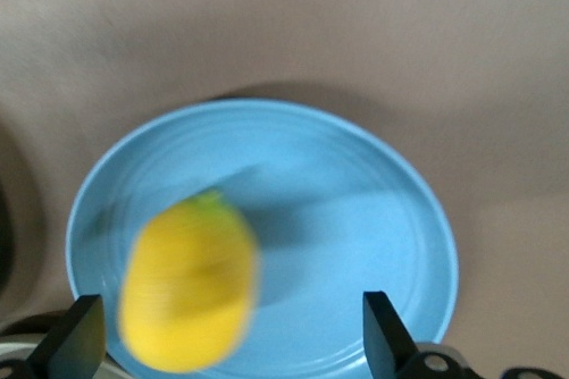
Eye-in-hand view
Input: What's the actual width across the lemon?
[a] 2.4 inches
[b] 4.3 inches
Output: [a]
Input: What distance separates the lemon at pixel (189, 287) from the blue plate at pixel (352, 241)?
[a] 3.4 inches
[b] 1.0 inches
[c] 1.8 inches
Output: [a]
